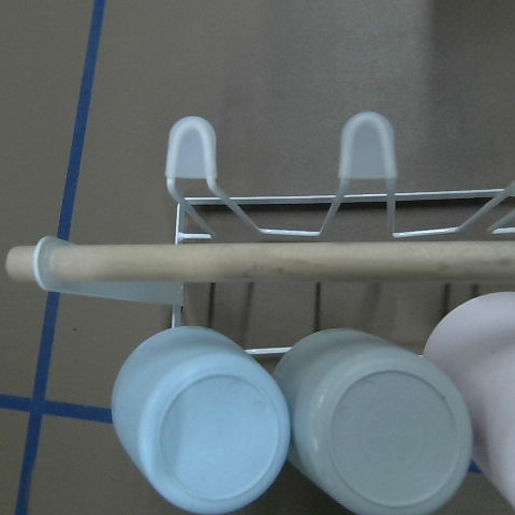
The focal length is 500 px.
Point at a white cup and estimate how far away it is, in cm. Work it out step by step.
Location: (201, 413)
Edge pixels: (145, 474), (256, 363)
Apparent size = √((256 − 145)² + (474 − 363)²) = 157 px
True size ≈ 5.5 cm
Distance = focal length × true size / apparent size = 500 × 5.5 / 157 = 17.5 cm
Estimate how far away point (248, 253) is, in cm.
16.5
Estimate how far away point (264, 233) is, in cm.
33.8
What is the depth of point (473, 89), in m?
0.335
